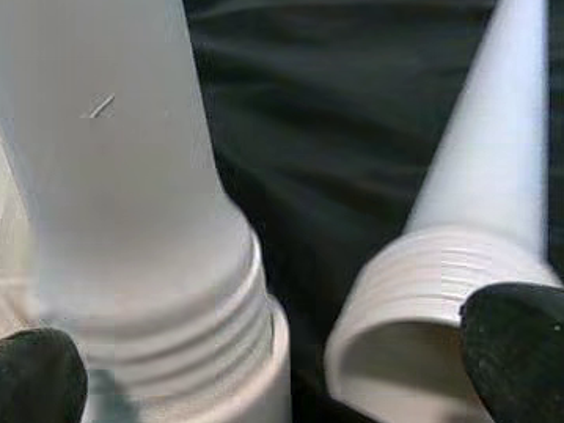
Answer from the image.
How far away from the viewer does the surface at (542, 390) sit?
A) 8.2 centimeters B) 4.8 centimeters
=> A
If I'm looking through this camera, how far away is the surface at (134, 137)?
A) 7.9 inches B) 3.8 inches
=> B
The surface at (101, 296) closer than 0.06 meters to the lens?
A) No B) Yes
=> A
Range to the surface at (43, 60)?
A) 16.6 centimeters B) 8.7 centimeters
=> B
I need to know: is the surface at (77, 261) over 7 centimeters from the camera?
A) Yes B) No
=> A
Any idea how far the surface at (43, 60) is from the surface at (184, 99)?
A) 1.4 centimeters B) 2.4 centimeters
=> B
